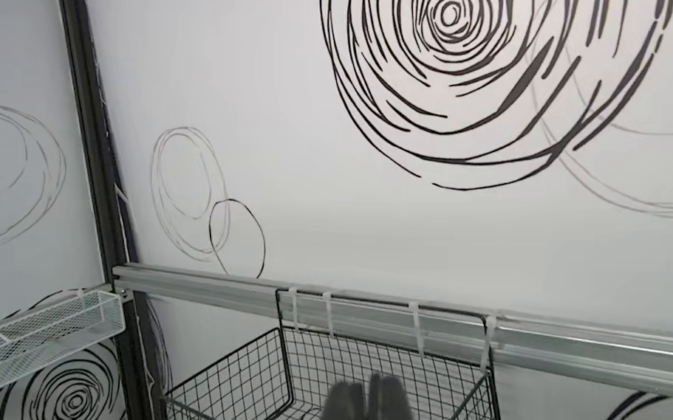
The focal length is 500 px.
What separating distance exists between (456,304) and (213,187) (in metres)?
0.384

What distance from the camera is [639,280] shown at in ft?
1.206

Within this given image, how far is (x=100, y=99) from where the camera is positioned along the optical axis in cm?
85.2

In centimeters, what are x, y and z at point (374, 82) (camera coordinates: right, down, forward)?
(3.8, -12.0, 47.9)

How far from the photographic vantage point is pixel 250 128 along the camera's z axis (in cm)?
62.3

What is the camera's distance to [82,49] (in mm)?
827

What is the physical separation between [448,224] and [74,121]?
680 millimetres

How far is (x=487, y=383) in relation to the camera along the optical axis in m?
0.433

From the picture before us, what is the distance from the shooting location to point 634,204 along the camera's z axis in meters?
0.354

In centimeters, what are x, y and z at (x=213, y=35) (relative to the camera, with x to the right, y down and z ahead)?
(-16.0, -21.4, 62.6)

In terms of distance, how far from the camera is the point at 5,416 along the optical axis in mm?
805

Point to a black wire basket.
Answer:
(282, 408)

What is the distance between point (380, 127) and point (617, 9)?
0.762 feet

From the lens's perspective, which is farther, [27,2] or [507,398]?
[27,2]

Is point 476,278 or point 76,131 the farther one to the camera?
point 76,131

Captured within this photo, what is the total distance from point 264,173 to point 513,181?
1.051 ft

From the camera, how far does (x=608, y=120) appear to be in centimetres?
35.0

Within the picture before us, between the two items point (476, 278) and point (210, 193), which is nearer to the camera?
point (476, 278)
